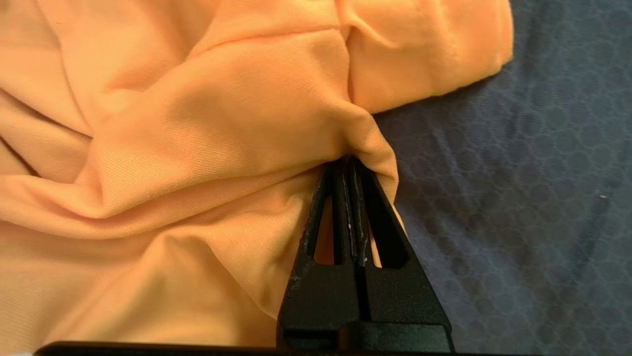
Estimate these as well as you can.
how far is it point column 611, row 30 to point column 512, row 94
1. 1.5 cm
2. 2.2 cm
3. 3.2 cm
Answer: 3
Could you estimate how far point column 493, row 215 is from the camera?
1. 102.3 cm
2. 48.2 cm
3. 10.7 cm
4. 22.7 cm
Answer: 3
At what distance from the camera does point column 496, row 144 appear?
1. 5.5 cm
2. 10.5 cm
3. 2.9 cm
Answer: 2
